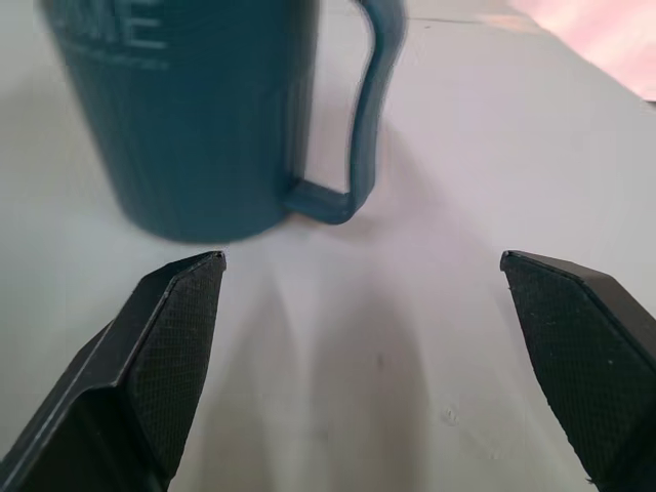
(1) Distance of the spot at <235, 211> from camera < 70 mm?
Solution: No.
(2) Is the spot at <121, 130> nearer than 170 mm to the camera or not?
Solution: Yes.
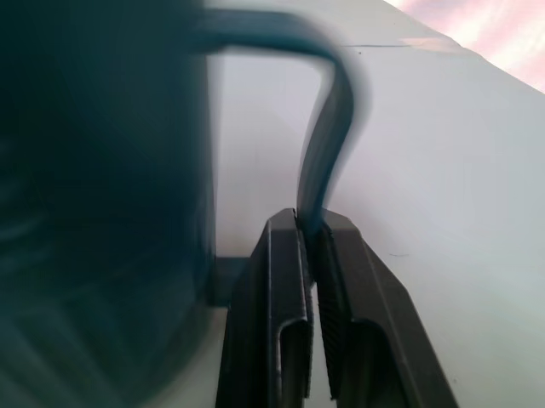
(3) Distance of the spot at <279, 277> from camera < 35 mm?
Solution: No.
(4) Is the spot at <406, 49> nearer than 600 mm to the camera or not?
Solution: Yes.
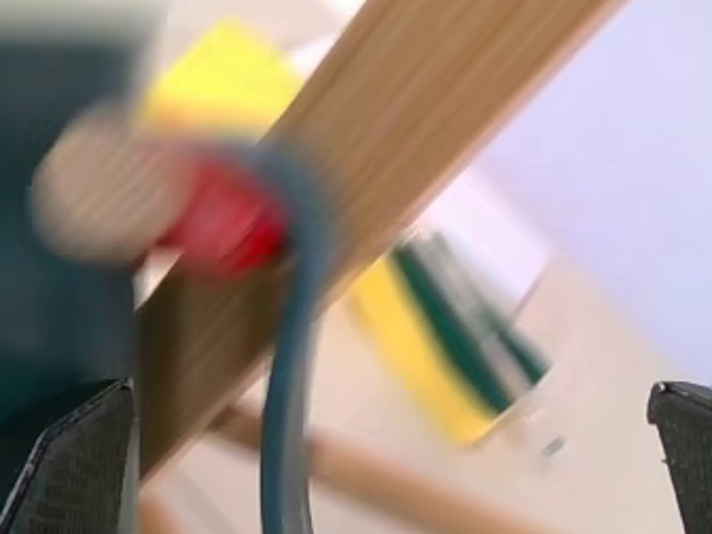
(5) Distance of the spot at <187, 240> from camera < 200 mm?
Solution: Yes.
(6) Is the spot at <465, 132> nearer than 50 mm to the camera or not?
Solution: No.
